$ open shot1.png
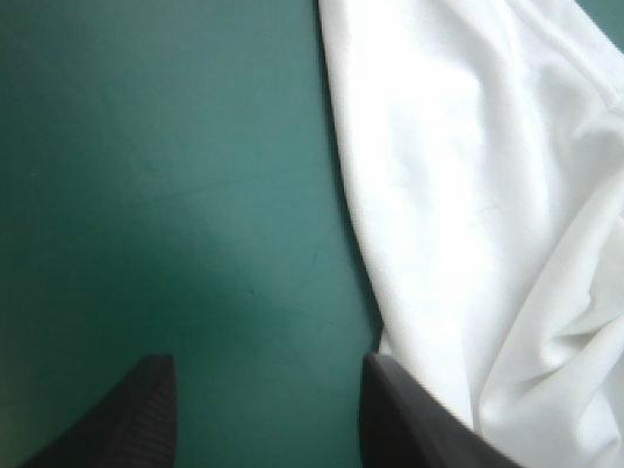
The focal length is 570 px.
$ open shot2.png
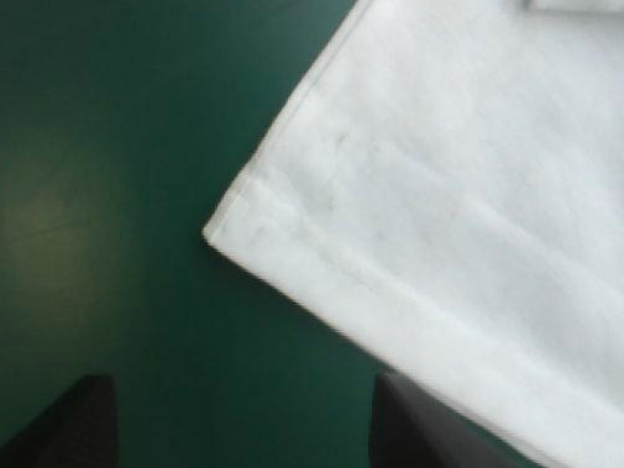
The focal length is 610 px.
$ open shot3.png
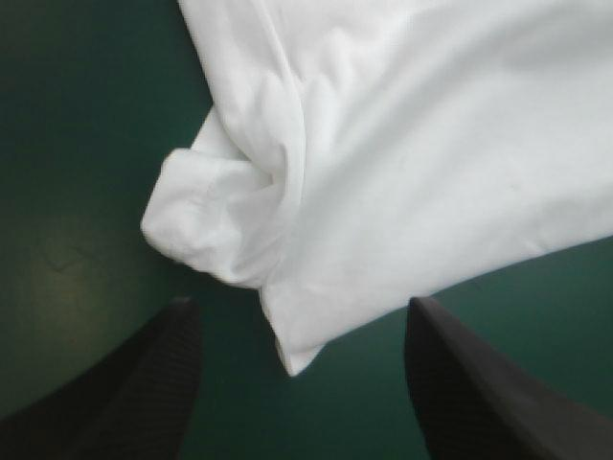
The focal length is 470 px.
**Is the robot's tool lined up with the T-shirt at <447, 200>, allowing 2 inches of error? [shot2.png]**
No

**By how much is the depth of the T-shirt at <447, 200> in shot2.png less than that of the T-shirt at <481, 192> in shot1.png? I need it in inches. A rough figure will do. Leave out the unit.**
3

